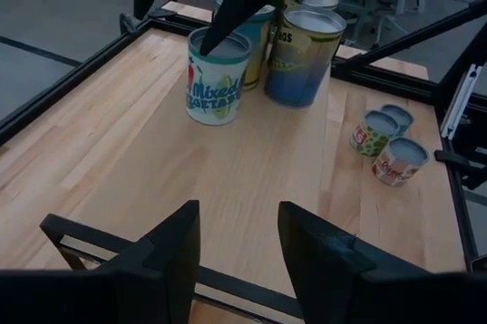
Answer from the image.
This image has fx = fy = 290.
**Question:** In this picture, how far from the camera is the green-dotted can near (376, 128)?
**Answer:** Roughly 20.0 inches

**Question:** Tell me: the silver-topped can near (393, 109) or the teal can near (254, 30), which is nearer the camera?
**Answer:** The teal can

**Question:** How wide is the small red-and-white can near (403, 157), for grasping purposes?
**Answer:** Roughly 3.3 inches

